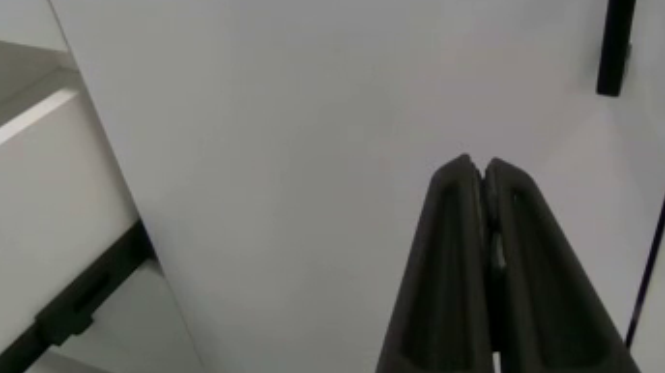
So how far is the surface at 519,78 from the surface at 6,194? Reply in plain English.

Roughly 35.4 cm.

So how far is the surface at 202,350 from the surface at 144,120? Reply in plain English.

Roughly 27.0 cm.

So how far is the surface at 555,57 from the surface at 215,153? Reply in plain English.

Roughly 24.5 cm.

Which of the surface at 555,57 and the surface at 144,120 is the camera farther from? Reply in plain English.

That's the surface at 144,120.

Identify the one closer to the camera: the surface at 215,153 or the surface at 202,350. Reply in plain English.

That would be the surface at 215,153.

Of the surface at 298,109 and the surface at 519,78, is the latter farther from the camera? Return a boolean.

false

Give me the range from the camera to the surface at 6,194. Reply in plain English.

It's 46.2 cm away.

